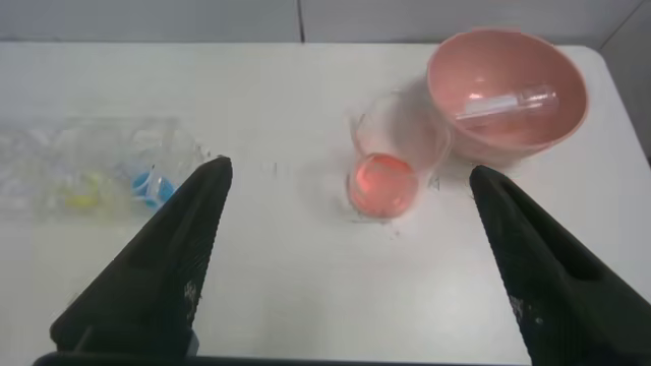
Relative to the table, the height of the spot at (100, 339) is 25.3 centimetres.
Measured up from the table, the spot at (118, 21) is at 3.5 centimetres.
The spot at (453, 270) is 0.0 centimetres above the table.
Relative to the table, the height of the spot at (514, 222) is 23.2 centimetres.
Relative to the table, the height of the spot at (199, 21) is 3.4 centimetres.
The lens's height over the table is 32.0 centimetres.
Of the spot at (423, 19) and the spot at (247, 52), the spot at (247, 52) is lower.
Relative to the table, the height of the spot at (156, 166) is 5.4 centimetres.
